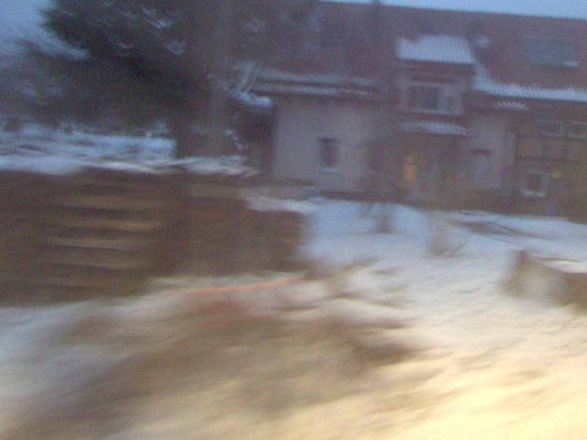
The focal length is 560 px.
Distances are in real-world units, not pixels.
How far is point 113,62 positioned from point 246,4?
24.2 meters

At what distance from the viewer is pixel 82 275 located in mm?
7559

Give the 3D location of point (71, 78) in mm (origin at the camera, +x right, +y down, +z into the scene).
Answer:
(-8498, -5332, 23099)

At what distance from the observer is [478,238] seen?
1120 centimetres

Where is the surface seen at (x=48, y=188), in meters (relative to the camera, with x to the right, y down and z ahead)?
(-2.88, -0.37, 7.22)

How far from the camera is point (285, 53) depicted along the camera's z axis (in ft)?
7.53

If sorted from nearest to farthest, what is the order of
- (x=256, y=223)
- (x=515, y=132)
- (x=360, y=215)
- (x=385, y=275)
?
(x=385, y=275) → (x=256, y=223) → (x=360, y=215) → (x=515, y=132)

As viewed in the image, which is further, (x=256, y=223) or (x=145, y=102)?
(x=145, y=102)

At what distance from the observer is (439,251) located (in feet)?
31.8

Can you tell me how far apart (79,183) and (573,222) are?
48.1 ft

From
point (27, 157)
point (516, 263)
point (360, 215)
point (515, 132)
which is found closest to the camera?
point (516, 263)

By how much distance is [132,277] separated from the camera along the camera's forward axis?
7.63m

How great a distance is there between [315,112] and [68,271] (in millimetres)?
16994

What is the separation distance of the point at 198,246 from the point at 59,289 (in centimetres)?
207

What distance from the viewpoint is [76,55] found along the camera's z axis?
23.4m

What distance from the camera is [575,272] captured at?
6.18m

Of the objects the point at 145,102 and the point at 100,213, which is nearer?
the point at 100,213

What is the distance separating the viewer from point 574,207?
1898 cm

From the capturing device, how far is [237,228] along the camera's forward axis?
8.29m

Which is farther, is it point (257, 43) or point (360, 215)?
point (360, 215)

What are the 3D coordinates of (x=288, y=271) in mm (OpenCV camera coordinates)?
(-52, 754, 8652)

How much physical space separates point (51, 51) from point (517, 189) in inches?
740

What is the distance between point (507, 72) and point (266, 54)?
23.4 metres
